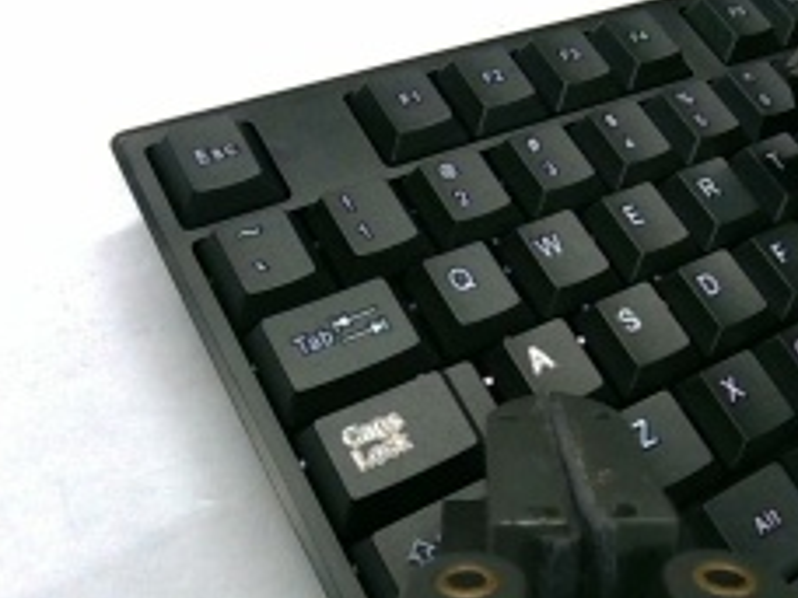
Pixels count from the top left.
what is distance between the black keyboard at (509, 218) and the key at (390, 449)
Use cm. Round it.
5 centimeters
